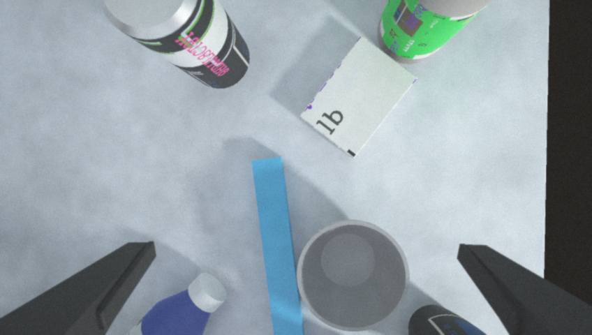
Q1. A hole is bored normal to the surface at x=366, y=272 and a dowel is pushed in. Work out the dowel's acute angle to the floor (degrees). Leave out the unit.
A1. 89

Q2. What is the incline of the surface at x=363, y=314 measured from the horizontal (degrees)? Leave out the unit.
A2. 75

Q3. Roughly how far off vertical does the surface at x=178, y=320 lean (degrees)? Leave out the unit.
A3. 67

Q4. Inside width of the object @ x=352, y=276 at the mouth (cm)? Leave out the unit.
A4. 7.8

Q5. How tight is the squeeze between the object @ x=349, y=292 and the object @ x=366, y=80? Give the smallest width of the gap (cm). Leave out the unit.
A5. 5.1

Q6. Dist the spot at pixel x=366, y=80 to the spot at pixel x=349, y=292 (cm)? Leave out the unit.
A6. 17.9

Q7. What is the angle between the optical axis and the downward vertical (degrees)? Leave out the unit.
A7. 4

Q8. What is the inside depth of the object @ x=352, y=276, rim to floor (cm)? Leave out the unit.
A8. 4.1

